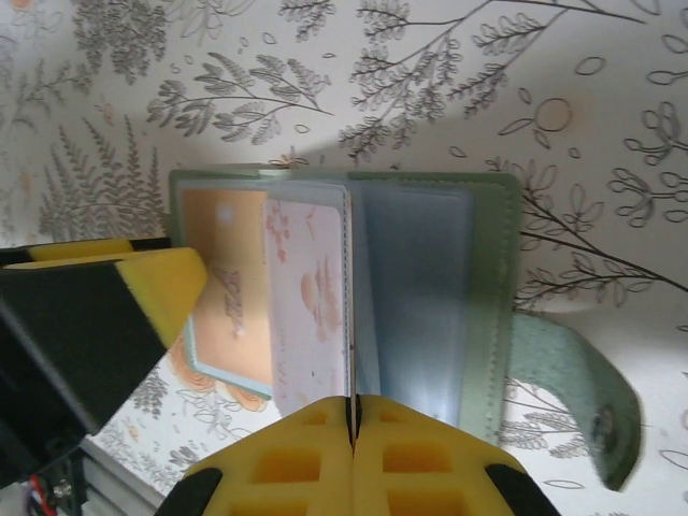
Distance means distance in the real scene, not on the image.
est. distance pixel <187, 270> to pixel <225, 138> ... 2.3 inches
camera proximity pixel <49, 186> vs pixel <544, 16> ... Pixel <544, 16>
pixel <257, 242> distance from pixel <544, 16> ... 4.8 inches
